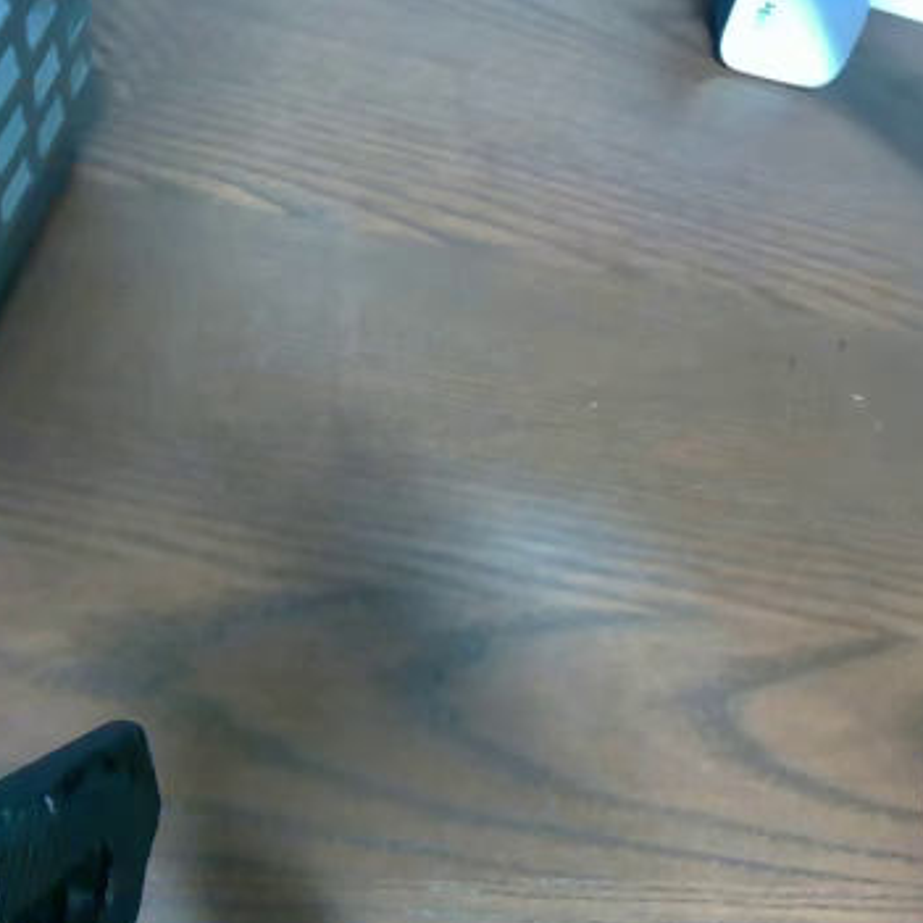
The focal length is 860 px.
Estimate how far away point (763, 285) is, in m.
0.458
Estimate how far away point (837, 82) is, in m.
0.587
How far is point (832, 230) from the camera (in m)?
0.499
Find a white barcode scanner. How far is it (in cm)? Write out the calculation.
Position in the image: (787, 35)
Edges: (716, 40), (855, 40)
Span in pixels = 855 - 716 = 139 px
Actual span: about 8.8 cm
Depth = focal length * actual span / span in pixels = 860 * 8.8 / 139 = 54.4 cm
